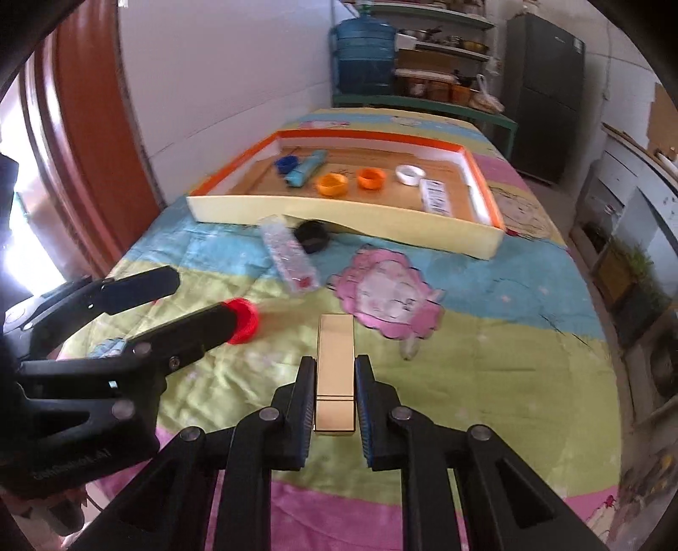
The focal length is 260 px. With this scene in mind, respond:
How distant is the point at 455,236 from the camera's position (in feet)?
0.622

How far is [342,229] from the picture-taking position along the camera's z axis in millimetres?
215

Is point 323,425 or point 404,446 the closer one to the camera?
point 404,446

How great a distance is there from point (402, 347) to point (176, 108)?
404 millimetres

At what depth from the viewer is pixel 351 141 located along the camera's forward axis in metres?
0.354

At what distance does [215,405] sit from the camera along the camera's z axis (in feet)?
0.428

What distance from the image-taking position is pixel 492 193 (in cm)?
27.9

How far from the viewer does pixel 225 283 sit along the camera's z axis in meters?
0.191

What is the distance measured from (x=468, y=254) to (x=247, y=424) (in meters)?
0.203

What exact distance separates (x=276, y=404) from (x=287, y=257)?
114 mm

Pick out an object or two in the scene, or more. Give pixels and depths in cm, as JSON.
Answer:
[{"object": "cream rectangular box", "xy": [334, 373], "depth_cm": 11.5}, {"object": "patterned quilt", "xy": [487, 360], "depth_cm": 14.1}]

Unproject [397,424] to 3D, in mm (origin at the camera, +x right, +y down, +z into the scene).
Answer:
(19, 40, 74)

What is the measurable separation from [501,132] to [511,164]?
0.392m

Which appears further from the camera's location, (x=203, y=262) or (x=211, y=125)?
(x=211, y=125)

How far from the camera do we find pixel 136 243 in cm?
24.3

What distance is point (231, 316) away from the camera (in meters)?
0.112

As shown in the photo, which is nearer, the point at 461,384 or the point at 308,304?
the point at 461,384

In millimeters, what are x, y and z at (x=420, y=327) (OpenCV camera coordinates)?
(53, 20, 159)
